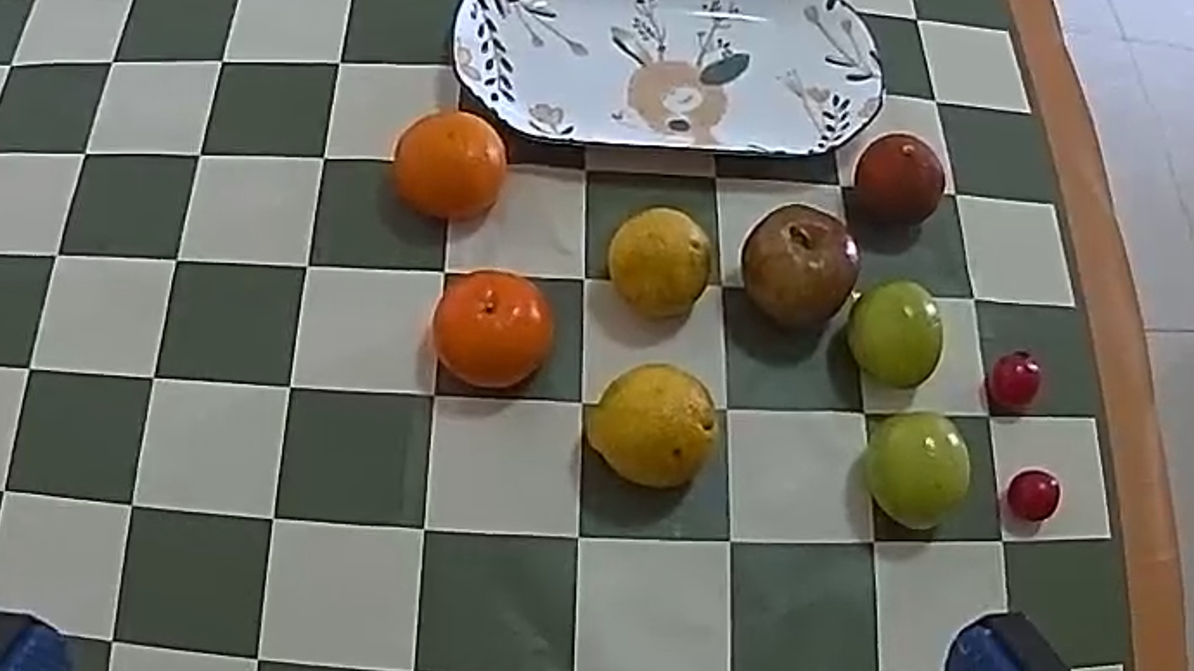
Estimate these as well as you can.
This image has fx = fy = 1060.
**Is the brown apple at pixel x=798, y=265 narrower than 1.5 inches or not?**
no

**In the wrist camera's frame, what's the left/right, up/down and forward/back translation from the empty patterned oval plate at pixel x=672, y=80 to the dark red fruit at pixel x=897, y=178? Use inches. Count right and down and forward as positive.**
[4.7, 2.7, -2.9]

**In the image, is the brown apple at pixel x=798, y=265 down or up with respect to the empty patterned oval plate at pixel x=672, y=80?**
down

